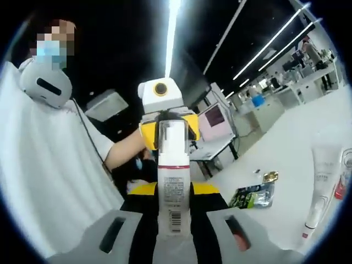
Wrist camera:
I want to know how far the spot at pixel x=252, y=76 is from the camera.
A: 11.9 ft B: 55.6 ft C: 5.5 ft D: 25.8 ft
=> A
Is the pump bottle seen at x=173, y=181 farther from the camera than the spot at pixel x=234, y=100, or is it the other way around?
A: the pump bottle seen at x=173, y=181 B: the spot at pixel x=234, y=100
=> B
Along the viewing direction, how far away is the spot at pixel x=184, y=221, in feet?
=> 0.3 ft
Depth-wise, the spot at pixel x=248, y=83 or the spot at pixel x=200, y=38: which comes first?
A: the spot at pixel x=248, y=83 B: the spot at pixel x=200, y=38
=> B
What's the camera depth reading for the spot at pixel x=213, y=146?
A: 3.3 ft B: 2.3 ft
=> B
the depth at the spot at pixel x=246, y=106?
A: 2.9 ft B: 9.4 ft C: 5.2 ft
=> B
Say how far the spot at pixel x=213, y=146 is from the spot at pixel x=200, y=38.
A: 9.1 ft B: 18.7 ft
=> A
